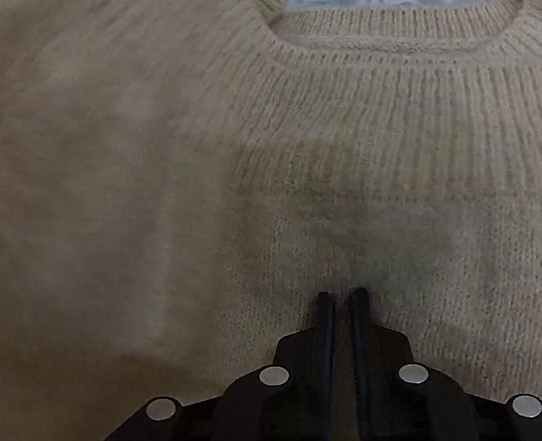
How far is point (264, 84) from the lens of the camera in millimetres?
149

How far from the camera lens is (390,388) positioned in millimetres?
72

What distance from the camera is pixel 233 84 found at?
145 millimetres

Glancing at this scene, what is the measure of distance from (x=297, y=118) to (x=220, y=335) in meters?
0.086

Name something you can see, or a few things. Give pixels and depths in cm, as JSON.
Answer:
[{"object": "beige knitted sweater", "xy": [459, 148], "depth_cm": 10.8}]

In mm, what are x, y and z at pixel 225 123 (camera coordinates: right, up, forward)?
(-19, 38, 141)

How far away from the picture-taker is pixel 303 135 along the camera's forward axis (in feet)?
0.442

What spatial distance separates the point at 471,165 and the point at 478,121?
0.72 inches

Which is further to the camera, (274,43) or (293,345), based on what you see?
(274,43)

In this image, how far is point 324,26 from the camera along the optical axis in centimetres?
15.8

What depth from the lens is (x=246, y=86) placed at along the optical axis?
0.147m

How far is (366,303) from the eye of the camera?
0.343ft

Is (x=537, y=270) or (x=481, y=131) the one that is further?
(x=481, y=131)

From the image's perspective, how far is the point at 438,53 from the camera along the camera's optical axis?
12.7cm

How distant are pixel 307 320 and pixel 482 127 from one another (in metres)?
0.089

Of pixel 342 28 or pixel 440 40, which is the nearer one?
pixel 440 40

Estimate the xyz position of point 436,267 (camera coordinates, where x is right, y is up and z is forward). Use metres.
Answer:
(0.050, -0.015, 0.102)

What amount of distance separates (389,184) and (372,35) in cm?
7.7
